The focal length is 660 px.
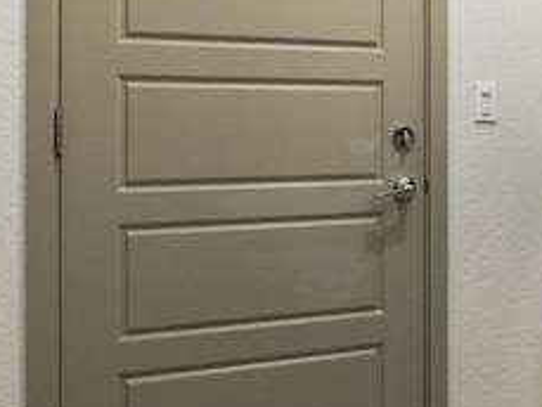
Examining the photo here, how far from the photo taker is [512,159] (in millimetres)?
1829

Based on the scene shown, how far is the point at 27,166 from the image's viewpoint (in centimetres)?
167

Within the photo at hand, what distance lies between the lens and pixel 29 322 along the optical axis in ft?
5.62

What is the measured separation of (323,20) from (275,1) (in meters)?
0.13

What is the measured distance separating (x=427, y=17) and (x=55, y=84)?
94 cm

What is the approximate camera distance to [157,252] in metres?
1.75

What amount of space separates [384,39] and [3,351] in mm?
1159

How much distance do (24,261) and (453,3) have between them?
48.6 inches

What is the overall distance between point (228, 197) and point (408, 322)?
60 cm

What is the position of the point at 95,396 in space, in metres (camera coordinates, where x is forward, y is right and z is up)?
(1.77, -0.38, -0.44)

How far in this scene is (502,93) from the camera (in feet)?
5.89

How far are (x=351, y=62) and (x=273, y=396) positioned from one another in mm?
886

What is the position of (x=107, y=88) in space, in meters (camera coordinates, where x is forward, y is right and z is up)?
(1.68, -0.37, 0.28)

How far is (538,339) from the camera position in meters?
1.91

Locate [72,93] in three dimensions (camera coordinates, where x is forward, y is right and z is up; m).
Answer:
(1.67, -0.44, 0.27)

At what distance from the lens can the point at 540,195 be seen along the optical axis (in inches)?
72.7

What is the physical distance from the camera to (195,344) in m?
1.79

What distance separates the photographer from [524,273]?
1.88m
